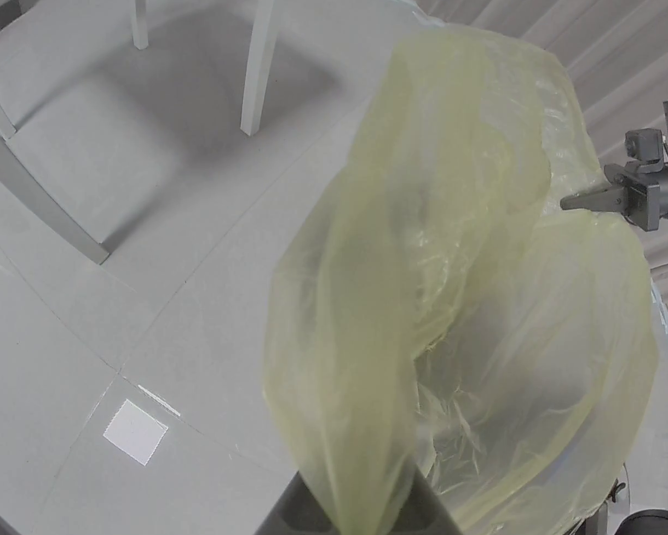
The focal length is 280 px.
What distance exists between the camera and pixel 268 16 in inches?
11.14

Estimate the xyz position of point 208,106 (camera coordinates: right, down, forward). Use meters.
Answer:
(-0.245, -0.311, 0.484)

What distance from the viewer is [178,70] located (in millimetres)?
485

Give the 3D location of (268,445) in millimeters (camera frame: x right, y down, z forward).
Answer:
(-96, 253, 361)

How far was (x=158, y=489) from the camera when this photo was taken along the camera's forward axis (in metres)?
0.291

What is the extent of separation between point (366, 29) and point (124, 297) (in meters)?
0.982

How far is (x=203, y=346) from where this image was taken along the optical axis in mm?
374

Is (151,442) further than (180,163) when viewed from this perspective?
No

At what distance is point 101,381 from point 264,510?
0.293m

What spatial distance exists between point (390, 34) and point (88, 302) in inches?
43.12

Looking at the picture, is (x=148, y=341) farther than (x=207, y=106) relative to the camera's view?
No

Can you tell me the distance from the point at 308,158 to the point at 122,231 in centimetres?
34.6

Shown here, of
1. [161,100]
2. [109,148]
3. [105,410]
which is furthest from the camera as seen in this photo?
[161,100]

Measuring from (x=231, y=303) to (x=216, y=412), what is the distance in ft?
0.512

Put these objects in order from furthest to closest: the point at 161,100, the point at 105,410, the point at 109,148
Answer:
the point at 161,100 > the point at 109,148 > the point at 105,410

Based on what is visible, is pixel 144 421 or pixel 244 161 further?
pixel 244 161

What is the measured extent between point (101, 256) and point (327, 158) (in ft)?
1.394

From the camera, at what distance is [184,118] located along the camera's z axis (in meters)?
0.460

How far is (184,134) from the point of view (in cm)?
45.2

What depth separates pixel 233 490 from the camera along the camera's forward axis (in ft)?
1.063

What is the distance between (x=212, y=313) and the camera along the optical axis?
39.1cm

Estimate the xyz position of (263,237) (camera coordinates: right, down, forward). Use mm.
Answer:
(-113, -48, 450)

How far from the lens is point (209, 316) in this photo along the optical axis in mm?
389
